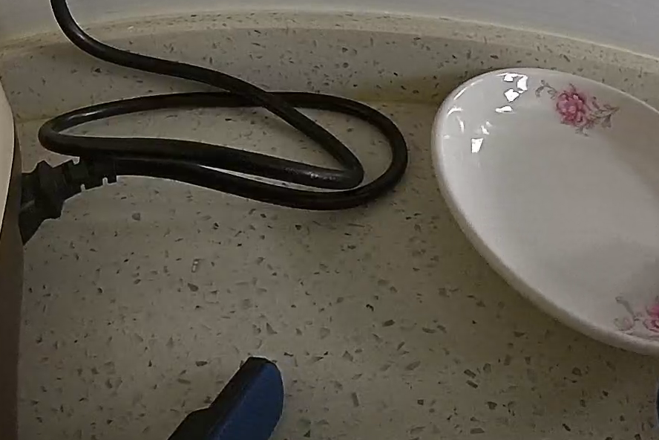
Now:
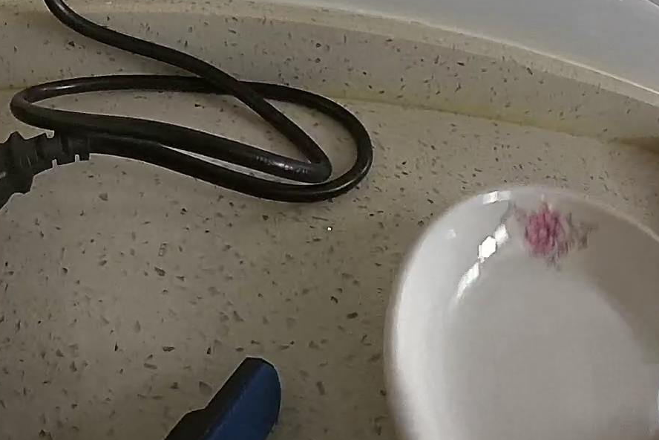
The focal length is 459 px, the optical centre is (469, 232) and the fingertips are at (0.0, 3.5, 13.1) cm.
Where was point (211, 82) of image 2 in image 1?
[240, 96]
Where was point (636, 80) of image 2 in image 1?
out of view
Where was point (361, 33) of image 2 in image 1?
[387, 33]
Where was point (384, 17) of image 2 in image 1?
[412, 16]
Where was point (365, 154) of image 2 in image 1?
[400, 156]
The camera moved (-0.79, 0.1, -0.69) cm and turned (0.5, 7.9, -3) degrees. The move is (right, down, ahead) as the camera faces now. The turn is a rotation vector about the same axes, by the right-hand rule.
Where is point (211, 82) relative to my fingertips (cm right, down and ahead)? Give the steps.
Match in image 1: (240, 96)
Lens distortion: too large to triangulate
Depth ≈ 16.0 cm
Right of the camera ≈ -10.6 cm
Down from the camera ≈ -6.2 cm
From the fingertips = (right, down, depth) - fingertips = (-10.6, -6.2, 16.0) - (0.0, 3.5, 13.1) = (-10.6, -9.7, 2.9) cm
Between the fingers? no
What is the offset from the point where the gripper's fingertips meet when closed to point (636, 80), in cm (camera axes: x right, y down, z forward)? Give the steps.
Match in image 1: out of view, so can't triangulate
Depth ≈ 26.4 cm
Right of the camera ≈ 10.5 cm
Down from the camera ≈ -9.6 cm
From the fingertips = (right, down, depth) - fingertips = (10.5, -9.6, 26.4) - (0.0, 3.5, 13.1) = (10.5, -13.1, 13.3) cm
Between the fingers? no
